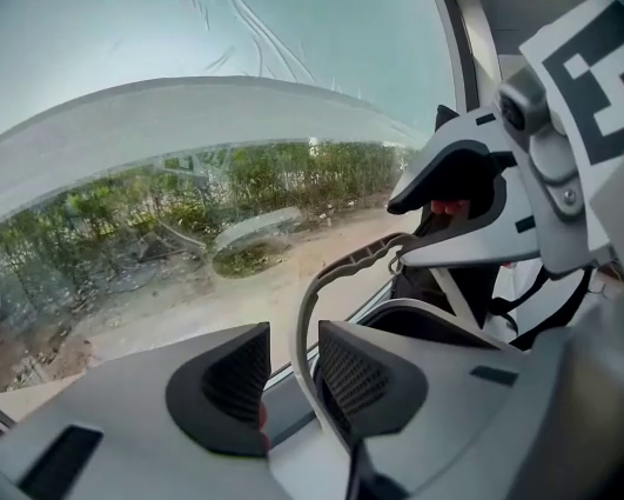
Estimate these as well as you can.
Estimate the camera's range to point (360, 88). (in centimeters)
About 16.1 centimeters.
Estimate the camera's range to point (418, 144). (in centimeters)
About 32.7 centimeters.
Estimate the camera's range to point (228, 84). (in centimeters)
About 8.3 centimeters.
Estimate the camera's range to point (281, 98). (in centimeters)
About 11.1 centimeters.
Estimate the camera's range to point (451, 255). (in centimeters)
About 9.0 centimeters.
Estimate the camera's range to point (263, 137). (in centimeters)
About 11.5 centimeters.
